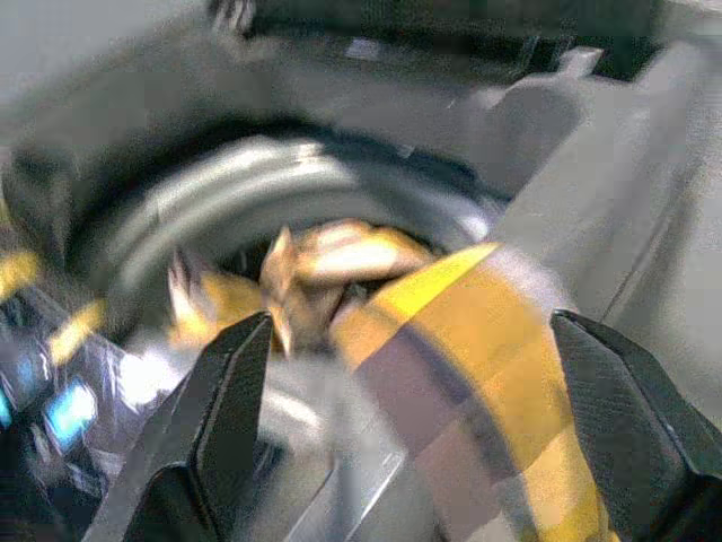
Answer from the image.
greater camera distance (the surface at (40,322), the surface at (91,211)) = surface at (91,211)
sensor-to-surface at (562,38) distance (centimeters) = 29.2
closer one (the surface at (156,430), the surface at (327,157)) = surface at (156,430)
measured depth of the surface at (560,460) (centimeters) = 10.5
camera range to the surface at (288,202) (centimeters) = 55.0
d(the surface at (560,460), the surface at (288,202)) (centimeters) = 48.1
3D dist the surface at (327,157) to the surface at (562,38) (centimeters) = 27.0
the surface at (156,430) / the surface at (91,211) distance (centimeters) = 44.9
